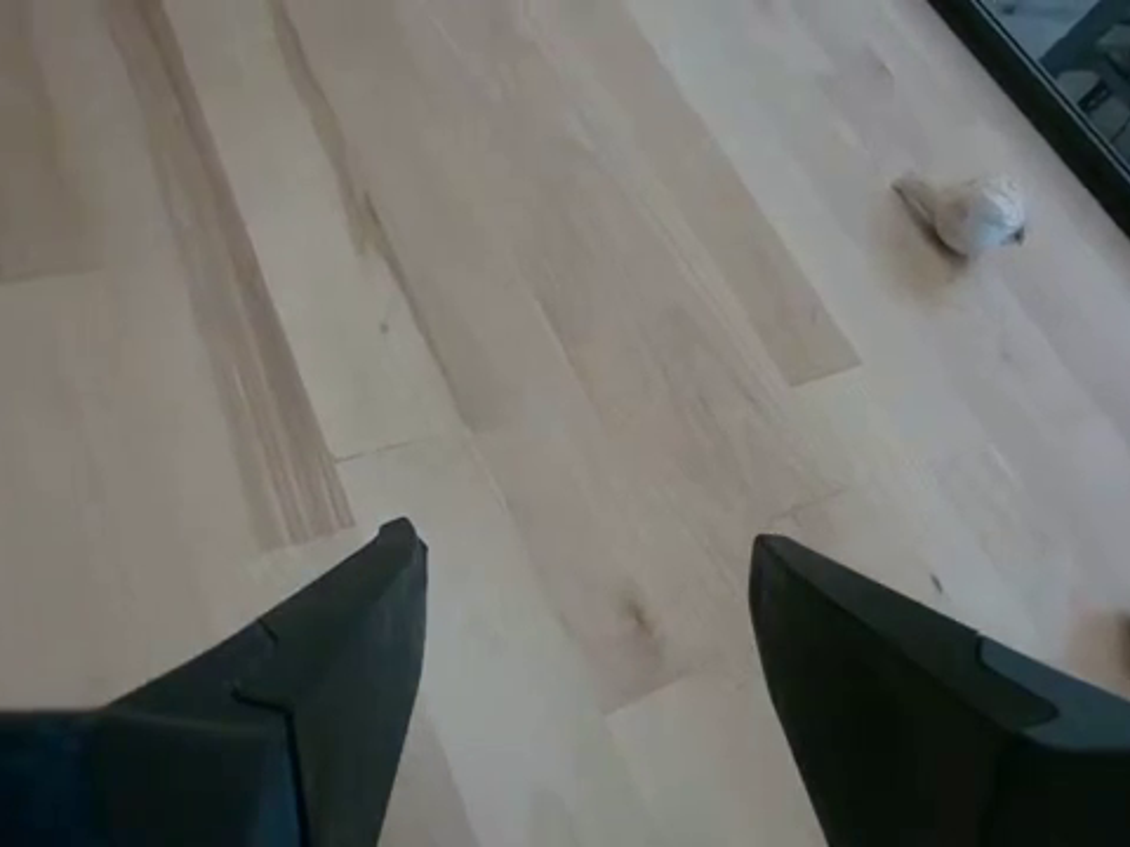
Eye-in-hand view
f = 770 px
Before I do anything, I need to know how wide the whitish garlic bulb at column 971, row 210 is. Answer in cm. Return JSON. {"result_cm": 3.4}
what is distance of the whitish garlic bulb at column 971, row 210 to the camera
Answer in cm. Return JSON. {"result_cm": 38.1}
